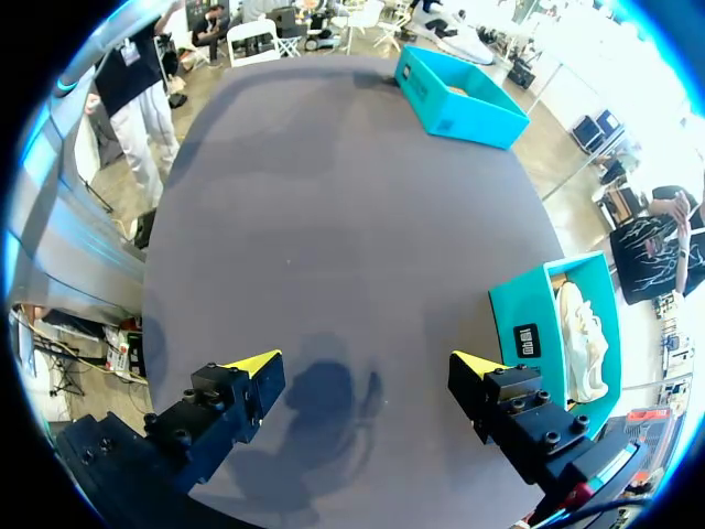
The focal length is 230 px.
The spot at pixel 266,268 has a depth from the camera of 33.7 cm.
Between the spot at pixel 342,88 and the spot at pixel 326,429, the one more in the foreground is the spot at pixel 326,429.
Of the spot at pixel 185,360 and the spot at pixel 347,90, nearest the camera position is the spot at pixel 185,360.
